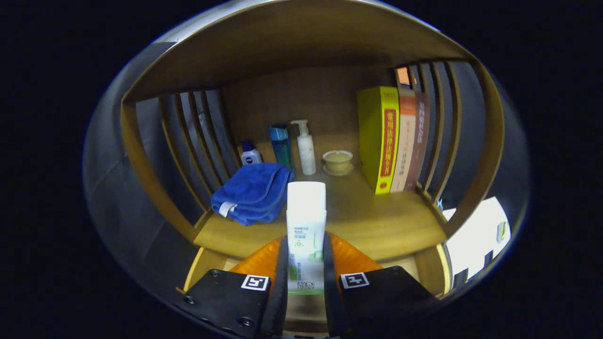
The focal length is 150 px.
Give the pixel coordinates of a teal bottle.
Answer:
[281,144]

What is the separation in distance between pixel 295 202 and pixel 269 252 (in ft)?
0.162

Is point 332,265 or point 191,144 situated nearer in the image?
point 332,265

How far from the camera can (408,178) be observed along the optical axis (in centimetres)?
32.0

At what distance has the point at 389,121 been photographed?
252 millimetres

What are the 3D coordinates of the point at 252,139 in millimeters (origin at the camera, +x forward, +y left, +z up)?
(470, 171, 137)

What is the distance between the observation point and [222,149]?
429mm

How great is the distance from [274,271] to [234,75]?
0.447 meters

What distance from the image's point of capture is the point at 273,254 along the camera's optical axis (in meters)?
0.100

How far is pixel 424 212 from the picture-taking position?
0.265 metres

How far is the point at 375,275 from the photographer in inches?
2.24

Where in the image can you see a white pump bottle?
[306,148]

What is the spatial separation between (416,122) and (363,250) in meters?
0.304

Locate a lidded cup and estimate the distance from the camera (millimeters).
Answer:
(337,162), 405 millimeters

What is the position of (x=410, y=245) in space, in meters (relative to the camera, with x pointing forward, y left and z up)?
(0.207, -0.193, -0.147)

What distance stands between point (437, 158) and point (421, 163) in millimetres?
53

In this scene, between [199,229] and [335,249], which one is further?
[199,229]

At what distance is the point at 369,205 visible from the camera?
1.057ft

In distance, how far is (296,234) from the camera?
106 millimetres

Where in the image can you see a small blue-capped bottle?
(250,155)

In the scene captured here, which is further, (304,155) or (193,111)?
(304,155)

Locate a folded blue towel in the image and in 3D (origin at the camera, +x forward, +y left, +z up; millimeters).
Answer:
(251, 192), at (322, 117, -42)

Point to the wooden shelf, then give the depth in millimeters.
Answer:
[377, 221], 279 millimeters
